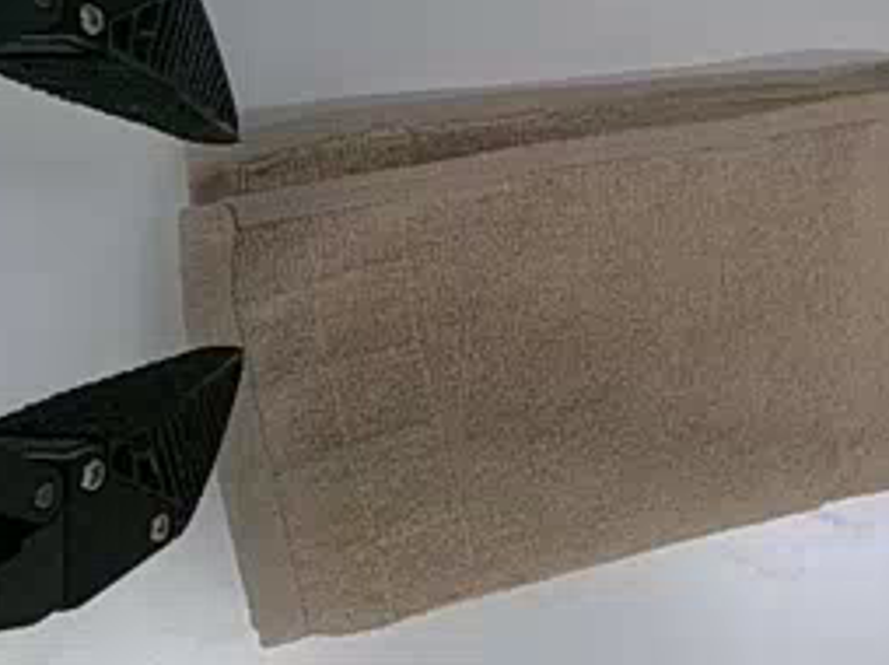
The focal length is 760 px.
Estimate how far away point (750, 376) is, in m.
0.280
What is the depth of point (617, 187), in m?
0.257
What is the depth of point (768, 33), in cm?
26.8
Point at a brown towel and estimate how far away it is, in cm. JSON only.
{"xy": [638, 313], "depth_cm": 26.5}
